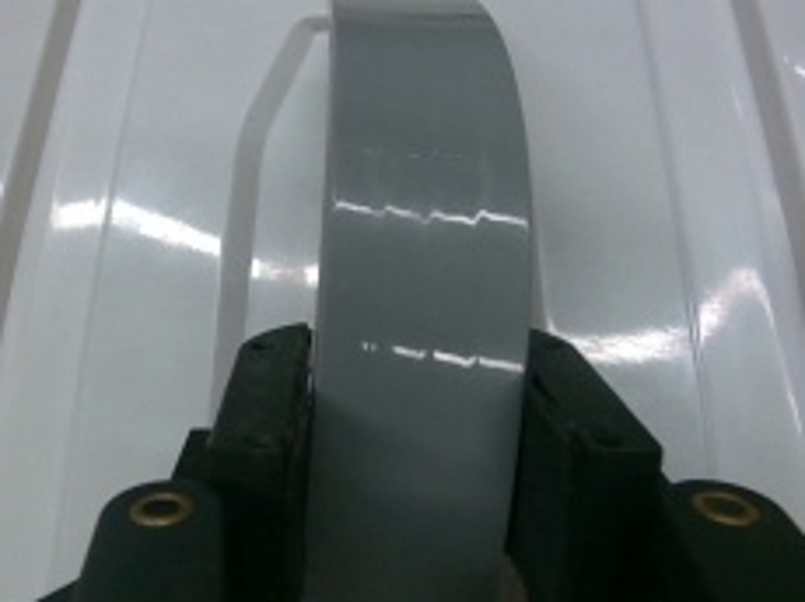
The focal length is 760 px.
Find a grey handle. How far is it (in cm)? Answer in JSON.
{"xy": [425, 285], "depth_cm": 8.4}
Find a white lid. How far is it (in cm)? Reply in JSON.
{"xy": [799, 267], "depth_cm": 13.2}
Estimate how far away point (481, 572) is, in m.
0.084
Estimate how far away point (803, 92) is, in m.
0.144
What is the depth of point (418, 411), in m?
0.083
